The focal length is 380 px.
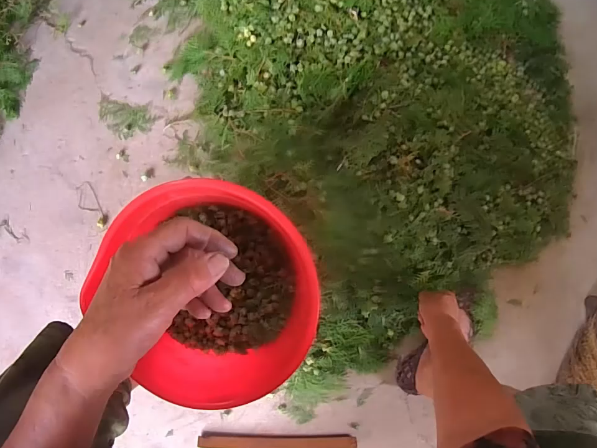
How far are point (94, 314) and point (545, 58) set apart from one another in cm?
96.3

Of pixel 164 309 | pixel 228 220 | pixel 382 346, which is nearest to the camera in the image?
pixel 164 309

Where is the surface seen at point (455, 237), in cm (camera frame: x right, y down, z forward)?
(28.9, 2.2, 66.5)

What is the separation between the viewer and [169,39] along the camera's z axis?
0.672 metres

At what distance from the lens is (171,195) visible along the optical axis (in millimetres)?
431

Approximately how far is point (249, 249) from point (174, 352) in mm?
197

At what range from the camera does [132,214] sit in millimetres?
416

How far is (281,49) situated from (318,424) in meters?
0.722

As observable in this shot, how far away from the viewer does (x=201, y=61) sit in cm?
67.2

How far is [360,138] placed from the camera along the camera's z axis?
2.065 feet

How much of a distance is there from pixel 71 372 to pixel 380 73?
2.162ft

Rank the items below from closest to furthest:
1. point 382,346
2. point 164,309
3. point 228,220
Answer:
point 164,309
point 228,220
point 382,346

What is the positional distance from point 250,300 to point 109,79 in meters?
0.525

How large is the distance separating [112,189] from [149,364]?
0.341 m

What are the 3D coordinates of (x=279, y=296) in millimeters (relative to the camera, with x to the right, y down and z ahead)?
(-29, 107, 566)

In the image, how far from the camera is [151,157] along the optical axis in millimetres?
669

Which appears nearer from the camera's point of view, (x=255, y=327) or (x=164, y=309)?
(x=164, y=309)

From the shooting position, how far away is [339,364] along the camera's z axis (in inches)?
26.52

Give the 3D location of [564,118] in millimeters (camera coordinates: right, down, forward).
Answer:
(619, -265, 723)

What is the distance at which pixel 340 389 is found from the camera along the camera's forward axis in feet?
2.245

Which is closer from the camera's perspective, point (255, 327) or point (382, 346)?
point (255, 327)

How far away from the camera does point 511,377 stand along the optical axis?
2.364 ft
